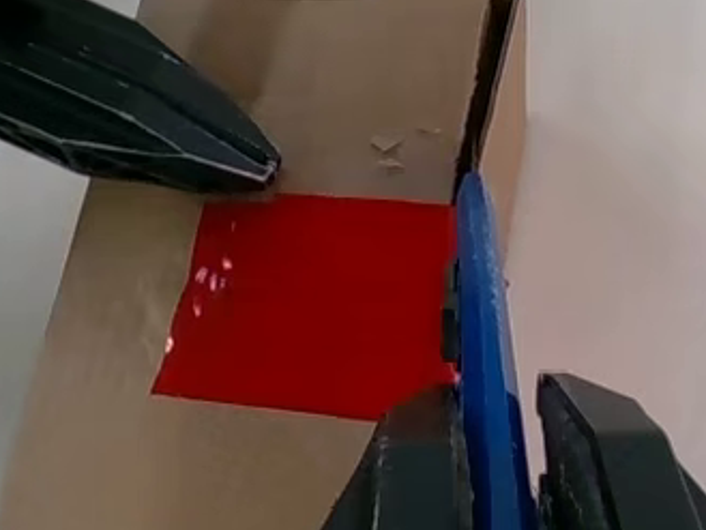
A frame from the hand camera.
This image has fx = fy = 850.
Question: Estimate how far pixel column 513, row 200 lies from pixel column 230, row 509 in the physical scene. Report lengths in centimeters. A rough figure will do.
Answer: 13 cm

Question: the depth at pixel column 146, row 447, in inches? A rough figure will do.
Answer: Roughly 7 in.

